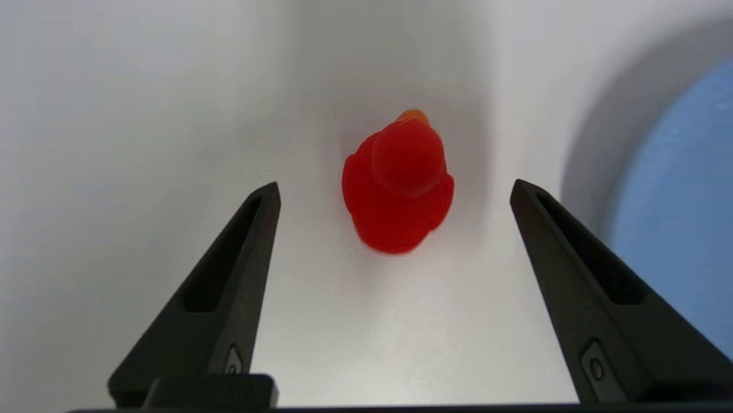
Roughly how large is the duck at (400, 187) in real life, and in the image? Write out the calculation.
Actual span ≈ 4.7 cm
Opposite edges: (366, 138), (431, 231)
Apparent span = √((431 - 366)² + (231 - 138)²) = 113 px
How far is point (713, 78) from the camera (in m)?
0.153
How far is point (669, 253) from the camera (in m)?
0.170
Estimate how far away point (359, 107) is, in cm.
16.8
